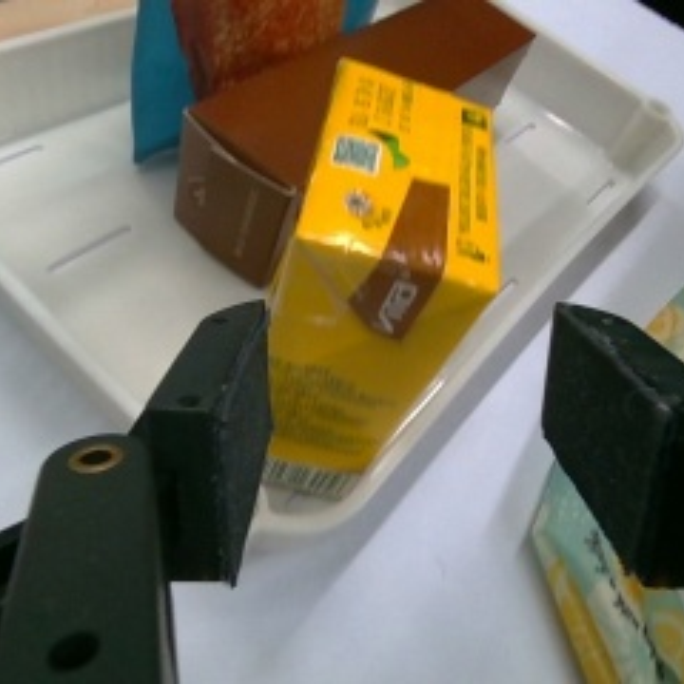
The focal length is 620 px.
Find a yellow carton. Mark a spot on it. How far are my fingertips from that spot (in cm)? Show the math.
Where the fingertips would meet: at (402, 353), depth ≈ 11.2 cm
Yellow carton: at (386, 269), depth ≈ 11.3 cm
Forward = object depth − fingertip depth = 11.3 − 11.2 = 0.1 cm
Right of the fingertips ≈ -0.3 cm
Down from the fingertips ≈ -1.5 cm
Straight-line distance = √(forward² + right² + down²) = √(0.1² + (-0.3)² + (-1.5)²) = 1.5 cm
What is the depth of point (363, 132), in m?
0.130
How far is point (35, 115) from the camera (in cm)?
25.0
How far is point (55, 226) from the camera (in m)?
0.230
